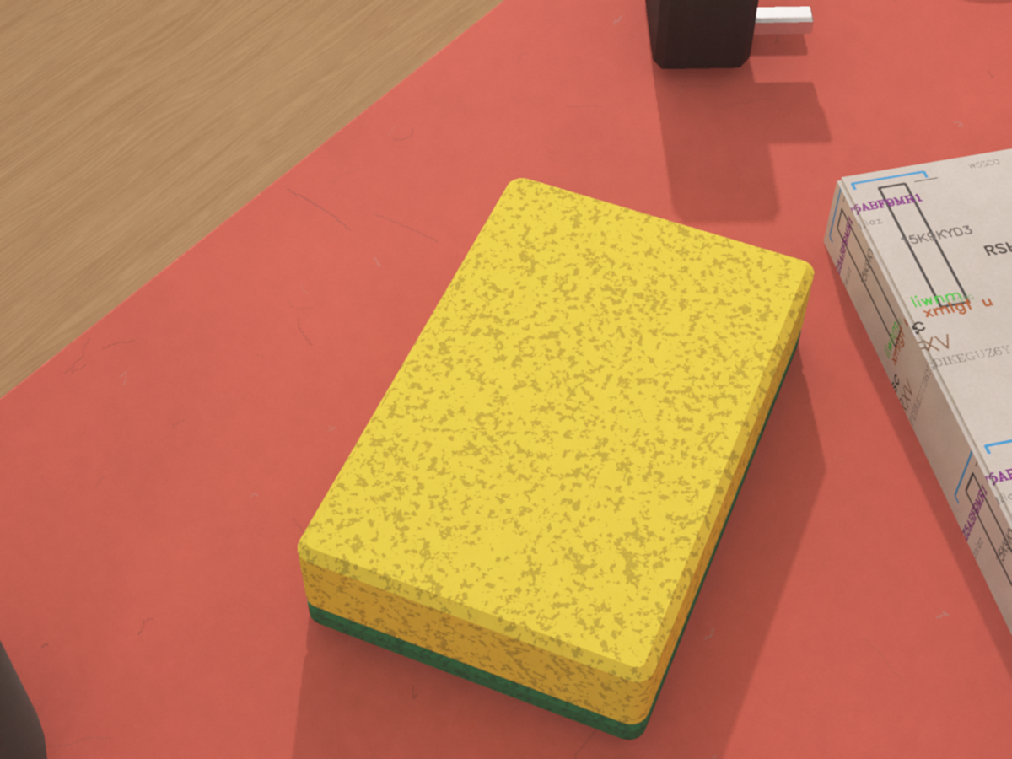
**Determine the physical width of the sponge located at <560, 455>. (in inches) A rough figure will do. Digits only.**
3

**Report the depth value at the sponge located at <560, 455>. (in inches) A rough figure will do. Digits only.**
13

